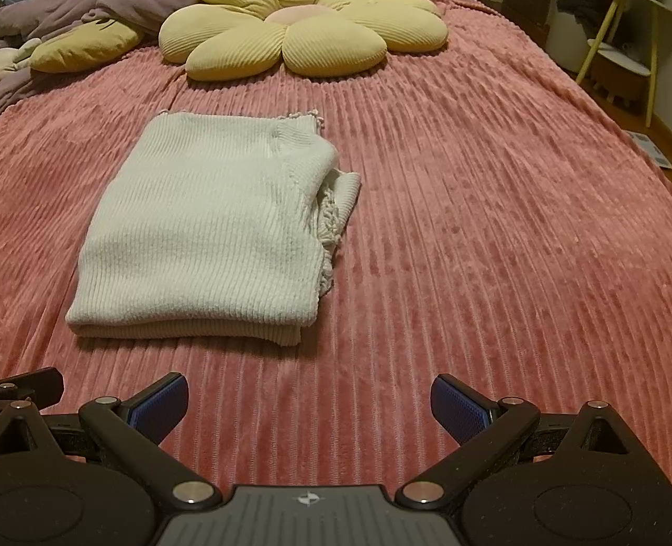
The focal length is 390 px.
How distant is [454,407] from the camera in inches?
4.70

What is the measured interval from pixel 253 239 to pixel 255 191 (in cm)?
5.1

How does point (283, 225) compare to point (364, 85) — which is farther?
point (364, 85)

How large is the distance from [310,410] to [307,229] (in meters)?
0.119

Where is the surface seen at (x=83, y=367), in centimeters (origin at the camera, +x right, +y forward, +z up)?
(-18.9, 24.2, -7.0)

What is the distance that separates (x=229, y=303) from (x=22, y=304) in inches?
8.97

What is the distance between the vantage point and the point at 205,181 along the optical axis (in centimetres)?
30.5

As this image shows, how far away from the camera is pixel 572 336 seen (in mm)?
242

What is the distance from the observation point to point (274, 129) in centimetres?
37.5

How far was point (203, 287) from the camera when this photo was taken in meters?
0.240

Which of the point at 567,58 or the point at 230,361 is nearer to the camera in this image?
the point at 230,361

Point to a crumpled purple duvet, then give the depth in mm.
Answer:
(94,5), 713 mm

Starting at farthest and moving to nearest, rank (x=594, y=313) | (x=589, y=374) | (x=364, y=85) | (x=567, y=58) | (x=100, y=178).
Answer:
(x=567, y=58) > (x=364, y=85) > (x=100, y=178) > (x=594, y=313) > (x=589, y=374)

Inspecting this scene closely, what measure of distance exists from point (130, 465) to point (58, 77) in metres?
0.989

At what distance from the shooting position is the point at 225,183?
0.299 meters

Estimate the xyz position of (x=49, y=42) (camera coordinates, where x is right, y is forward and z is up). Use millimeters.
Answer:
(-664, 615, 563)

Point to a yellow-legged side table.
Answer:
(654, 62)

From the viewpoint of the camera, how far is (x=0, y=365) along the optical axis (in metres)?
0.235

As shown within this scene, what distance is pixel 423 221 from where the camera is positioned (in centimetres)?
32.7

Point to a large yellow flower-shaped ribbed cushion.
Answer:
(299, 21)
